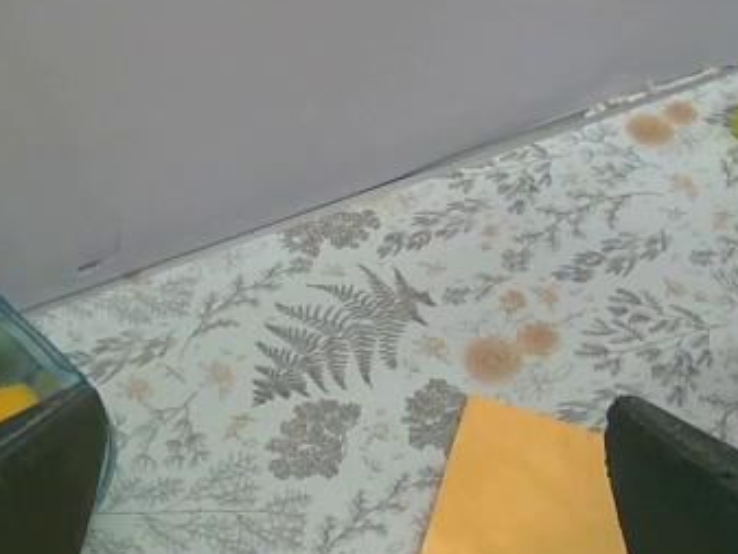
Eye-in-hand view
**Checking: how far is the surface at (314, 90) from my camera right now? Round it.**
0.64 m

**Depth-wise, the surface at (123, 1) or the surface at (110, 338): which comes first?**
the surface at (123, 1)

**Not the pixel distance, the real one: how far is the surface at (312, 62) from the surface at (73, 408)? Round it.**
0.52 m

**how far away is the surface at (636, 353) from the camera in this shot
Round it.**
0.62 m

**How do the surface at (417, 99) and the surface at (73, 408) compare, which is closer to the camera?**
the surface at (73, 408)

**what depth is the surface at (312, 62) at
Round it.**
0.62 m

